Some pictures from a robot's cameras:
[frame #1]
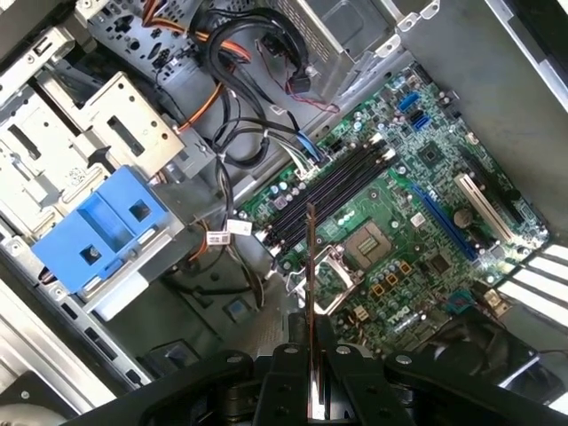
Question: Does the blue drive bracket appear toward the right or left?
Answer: Left.

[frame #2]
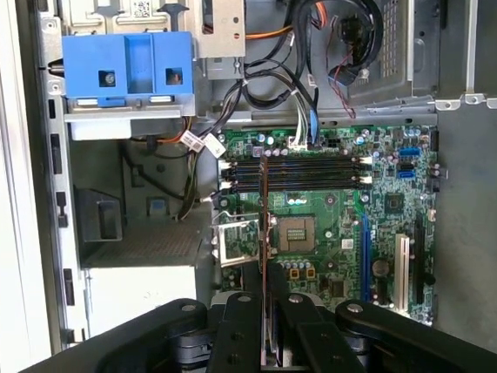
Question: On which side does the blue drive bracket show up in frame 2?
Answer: Left.

